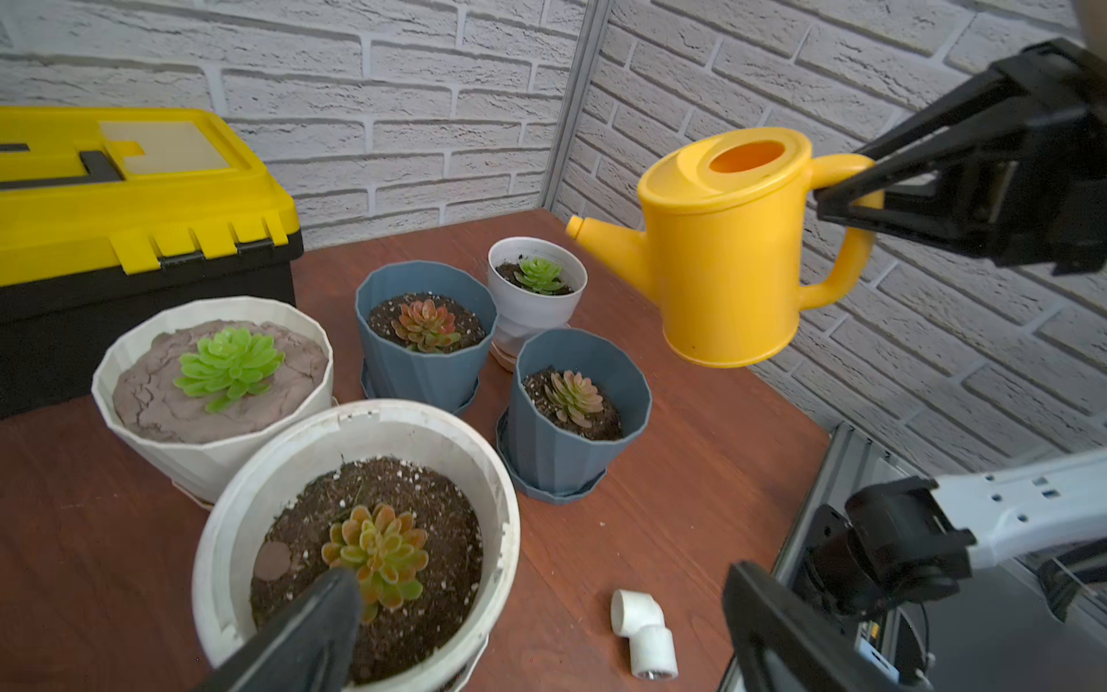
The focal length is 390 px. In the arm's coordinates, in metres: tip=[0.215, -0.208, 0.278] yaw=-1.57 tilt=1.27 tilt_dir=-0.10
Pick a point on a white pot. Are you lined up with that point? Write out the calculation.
White pot: pixel (202, 467)
Going straight down, the gripper lands at: (464, 673)
Error right in the picture ~ -0.181 m
Error up in the picture ~ 0.103 m
Picture right, in the arm's axes = (cos(yaw), sin(yaw)) = (cos(-1.57), sin(-1.57)) = (0.001, -1.000)
Picture up, in the arm's axes = (-sin(yaw), cos(yaw)) = (1.000, 0.001)
Move = error right * picture right + error up * picture up = -0.181 * (0.001, -1.000) + 0.103 * (1.000, 0.001) = (0.103, 0.181) m
New position = tip + move = (0.215, -0.208) + (0.103, 0.181) = (0.318, -0.027) m
Length of the move = sqrt(0.103**2 + 0.181**2) = 0.208 m
Lined up (within 0.02 m)? 0.208 >= 0.02, so no
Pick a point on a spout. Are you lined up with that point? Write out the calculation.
Spout: pixel (628, 243)
Going straight down, the gripper lands at: (464, 673)
Error right in the picture ~ 0.069 m
Error up in the picture ~ 0.217 m
Picture right, in the arm's axes = (cos(yaw), sin(yaw)) = (cos(-1.57), sin(-1.57)) = (0.001, -1.000)
Picture up, in the arm's axes = (-sin(yaw), cos(yaw)) = (1.000, 0.001)
Move = error right * picture right + error up * picture up = 0.069 * (0.001, -1.000) + 0.217 * (1.000, 0.001) = (0.217, -0.069) m
New position = tip + move = (0.215, -0.208) + (0.217, -0.069) = (0.432, -0.277) m
Length of the move = sqrt(0.217**2 + (-0.069)**2) = 0.228 m
Lined up (within 0.02 m)? 0.228 >= 0.02, so no
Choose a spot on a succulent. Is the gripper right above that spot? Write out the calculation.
Succulent: pixel (228, 366)
Going straight down, the gripper lands at: (464, 673)
Error right in the picture ~ -0.191 m
Error up in the picture ~ 0.166 m
Picture right, in the arm's axes = (cos(yaw), sin(yaw)) = (cos(-1.57), sin(-1.57)) = (0.001, -1.000)
Picture up, in the arm's axes = (-sin(yaw), cos(yaw)) = (1.000, 0.001)
Move = error right * picture right + error up * picture up = -0.191 * (0.001, -1.000) + 0.166 * (1.000, 0.001) = (0.166, 0.191) m
New position = tip + move = (0.215, -0.208) + (0.166, 0.191) = (0.381, -0.017) m
Length of the move = sqrt(0.166**2 + 0.191**2) = 0.253 m
Lined up (within 0.02 m)? 0.253 >= 0.02, so no
